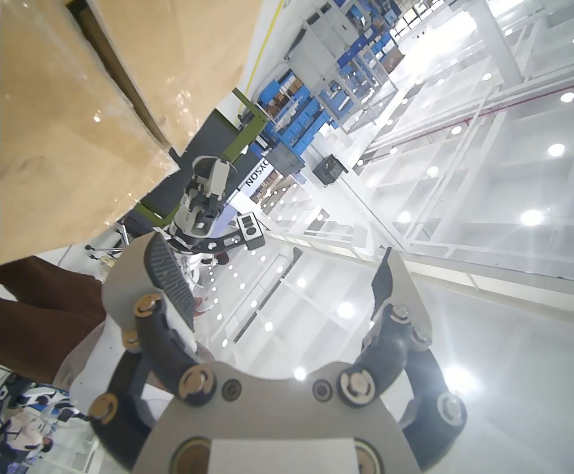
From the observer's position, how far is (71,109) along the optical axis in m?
0.084

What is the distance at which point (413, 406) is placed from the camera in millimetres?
64

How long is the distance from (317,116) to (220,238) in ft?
18.140

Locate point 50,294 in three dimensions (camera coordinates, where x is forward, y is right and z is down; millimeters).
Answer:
(653, -756, 177)

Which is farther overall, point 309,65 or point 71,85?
point 309,65

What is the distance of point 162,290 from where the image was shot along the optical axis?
0.086 metres

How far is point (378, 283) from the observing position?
0.107 meters

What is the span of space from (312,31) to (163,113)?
4.633m

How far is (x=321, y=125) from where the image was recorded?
16.652 feet

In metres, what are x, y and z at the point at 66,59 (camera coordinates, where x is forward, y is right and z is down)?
(0.066, -0.075, -0.064)

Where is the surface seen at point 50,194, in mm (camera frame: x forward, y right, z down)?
(110, -126, -26)

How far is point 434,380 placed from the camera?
66 mm

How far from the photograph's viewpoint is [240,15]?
0.462ft

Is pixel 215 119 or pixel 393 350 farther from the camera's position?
pixel 215 119

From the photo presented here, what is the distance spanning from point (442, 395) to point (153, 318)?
0.097 meters

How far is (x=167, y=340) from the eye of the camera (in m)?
0.071

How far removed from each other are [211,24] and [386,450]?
21.1 centimetres

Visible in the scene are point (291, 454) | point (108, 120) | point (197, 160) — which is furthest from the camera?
point (197, 160)

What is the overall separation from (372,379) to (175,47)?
179mm

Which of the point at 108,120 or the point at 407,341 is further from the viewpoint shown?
the point at 108,120

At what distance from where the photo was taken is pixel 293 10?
100.45 inches

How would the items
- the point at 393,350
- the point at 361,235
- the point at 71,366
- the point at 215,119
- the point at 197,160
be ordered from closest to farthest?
1. the point at 393,350
2. the point at 197,160
3. the point at 71,366
4. the point at 215,119
5. the point at 361,235
